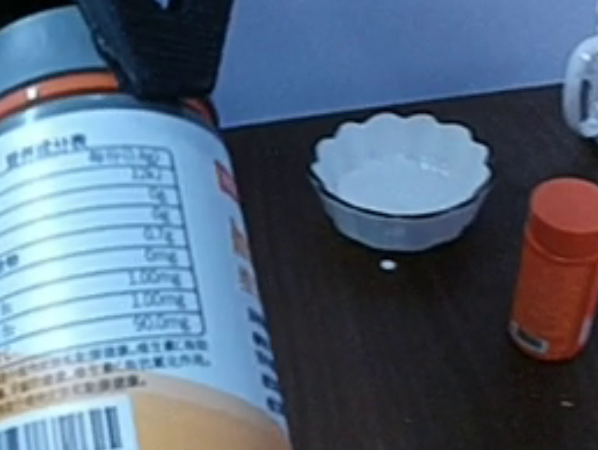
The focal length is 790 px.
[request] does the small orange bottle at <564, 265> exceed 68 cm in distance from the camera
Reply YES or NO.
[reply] NO
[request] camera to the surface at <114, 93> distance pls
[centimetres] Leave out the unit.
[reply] 12.2
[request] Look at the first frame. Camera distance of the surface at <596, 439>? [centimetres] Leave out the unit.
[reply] 43.6
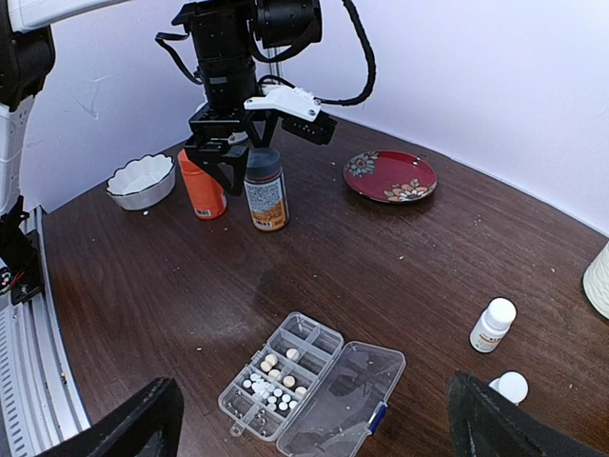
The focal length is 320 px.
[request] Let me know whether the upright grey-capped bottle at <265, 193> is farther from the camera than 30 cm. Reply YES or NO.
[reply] YES
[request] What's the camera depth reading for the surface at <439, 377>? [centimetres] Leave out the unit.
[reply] 27.7
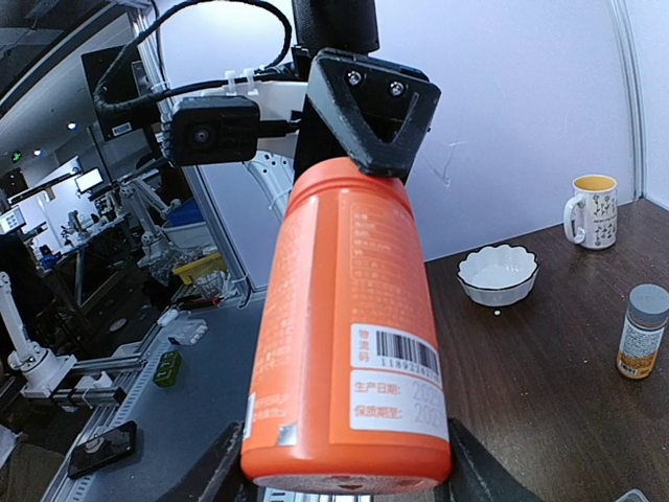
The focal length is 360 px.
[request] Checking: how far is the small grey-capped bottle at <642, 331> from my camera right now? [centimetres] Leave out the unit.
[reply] 27.5
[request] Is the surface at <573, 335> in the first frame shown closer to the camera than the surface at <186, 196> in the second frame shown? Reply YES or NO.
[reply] YES
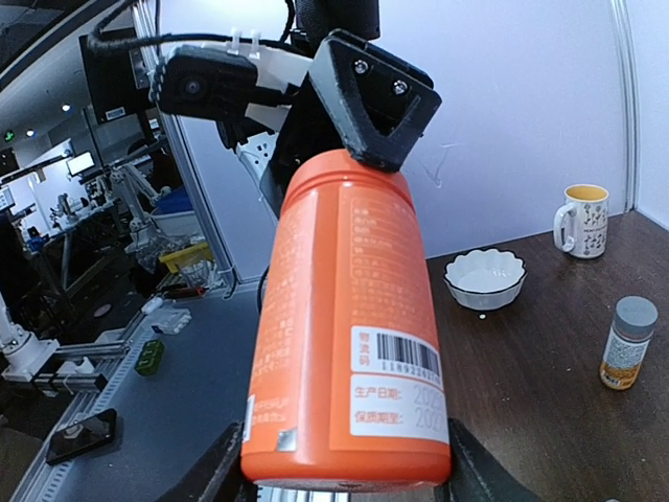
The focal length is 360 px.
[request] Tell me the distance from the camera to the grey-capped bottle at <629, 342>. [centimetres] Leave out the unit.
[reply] 28.1
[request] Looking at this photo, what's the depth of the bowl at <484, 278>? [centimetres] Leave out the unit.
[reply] 57.0
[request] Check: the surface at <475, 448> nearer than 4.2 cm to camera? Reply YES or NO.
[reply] NO
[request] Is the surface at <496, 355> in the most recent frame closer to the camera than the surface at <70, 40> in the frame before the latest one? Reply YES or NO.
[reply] YES
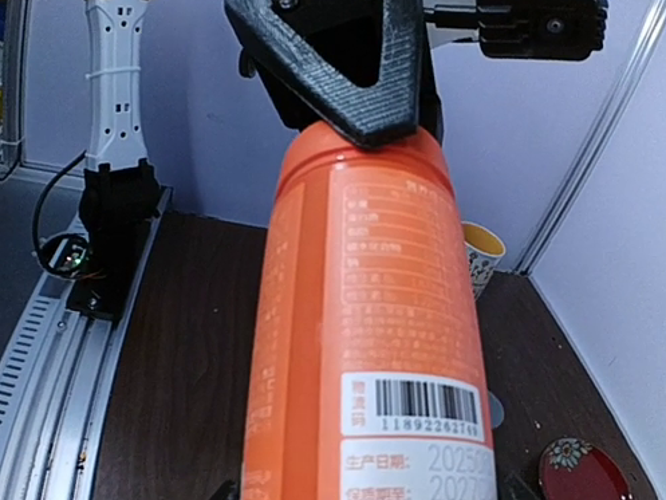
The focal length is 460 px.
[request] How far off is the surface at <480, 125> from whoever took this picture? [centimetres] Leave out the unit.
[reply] 73.8
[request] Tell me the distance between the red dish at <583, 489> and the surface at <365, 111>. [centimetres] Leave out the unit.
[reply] 56.9
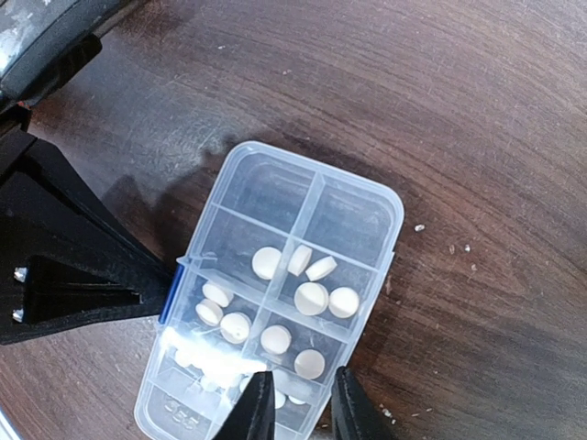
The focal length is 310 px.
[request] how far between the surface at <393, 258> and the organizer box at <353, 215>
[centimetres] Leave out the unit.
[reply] 2.4
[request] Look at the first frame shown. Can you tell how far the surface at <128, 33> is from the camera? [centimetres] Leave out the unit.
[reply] 12.2
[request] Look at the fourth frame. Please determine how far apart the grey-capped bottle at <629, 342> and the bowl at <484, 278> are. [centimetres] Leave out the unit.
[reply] 30.0
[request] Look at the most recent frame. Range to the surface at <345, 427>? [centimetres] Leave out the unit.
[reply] 6.8
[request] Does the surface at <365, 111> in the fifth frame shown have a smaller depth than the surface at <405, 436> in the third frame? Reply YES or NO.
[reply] NO
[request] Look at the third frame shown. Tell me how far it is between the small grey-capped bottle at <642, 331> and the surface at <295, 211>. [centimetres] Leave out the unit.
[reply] 38.7
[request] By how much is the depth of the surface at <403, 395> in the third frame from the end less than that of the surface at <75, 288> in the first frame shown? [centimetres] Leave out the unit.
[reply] 3.7
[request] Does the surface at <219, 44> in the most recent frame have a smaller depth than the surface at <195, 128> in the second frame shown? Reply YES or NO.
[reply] YES
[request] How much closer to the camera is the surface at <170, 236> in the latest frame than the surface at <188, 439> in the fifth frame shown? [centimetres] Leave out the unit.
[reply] 26.8
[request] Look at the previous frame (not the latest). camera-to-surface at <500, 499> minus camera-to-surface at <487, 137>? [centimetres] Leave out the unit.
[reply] -67.7
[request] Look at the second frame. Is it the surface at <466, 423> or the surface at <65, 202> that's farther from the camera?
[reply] surface at <65, 202>
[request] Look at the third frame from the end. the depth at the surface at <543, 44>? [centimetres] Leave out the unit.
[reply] 57.0
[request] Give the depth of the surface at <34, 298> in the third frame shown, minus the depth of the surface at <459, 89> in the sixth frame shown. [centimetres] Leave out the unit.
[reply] 195.8
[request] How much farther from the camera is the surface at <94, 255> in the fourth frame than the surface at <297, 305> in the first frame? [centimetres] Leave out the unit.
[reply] 291.2
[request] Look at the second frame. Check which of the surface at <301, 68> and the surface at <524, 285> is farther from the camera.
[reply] surface at <301, 68>
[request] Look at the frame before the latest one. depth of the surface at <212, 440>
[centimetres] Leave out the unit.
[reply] 40.7
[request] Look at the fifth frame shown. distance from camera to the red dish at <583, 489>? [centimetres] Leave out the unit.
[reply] 45.4
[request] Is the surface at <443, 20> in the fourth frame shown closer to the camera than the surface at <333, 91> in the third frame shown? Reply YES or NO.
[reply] NO
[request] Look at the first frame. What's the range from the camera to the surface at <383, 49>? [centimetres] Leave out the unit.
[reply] 76.6
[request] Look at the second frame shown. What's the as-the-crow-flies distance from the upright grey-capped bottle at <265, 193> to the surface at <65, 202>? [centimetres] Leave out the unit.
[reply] 56.4
